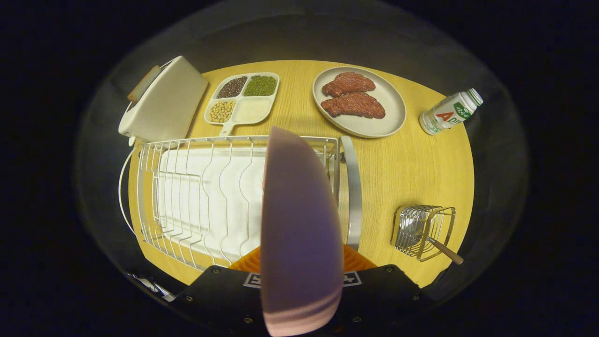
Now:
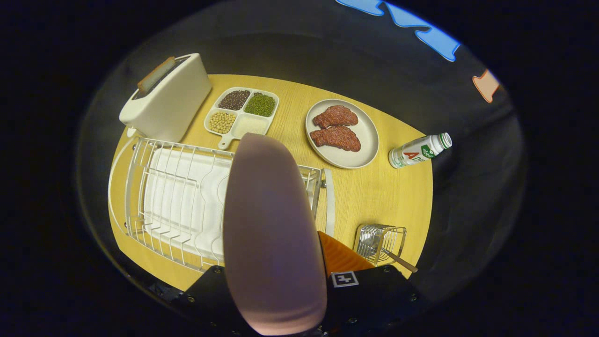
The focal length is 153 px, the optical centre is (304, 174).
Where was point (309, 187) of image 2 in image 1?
[328, 167]
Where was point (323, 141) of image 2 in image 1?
[338, 109]
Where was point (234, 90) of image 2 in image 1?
[231, 79]
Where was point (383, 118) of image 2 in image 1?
[400, 81]
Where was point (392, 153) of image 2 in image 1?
[423, 117]
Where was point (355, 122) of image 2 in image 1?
[372, 87]
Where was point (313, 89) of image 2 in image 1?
[315, 62]
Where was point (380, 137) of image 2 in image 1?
[405, 99]
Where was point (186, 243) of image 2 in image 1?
[198, 244]
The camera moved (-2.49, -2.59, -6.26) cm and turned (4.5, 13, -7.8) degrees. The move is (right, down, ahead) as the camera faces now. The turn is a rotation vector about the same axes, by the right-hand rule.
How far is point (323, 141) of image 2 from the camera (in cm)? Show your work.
Match in image 1: (338, 109)
Lens distortion: too large to triangulate
Depth by eye ≈ 33.7 cm
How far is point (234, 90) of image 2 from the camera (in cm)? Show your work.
Match in image 1: (231, 79)
Lens distortion: too large to triangulate
Depth by eye ≈ 32.9 cm
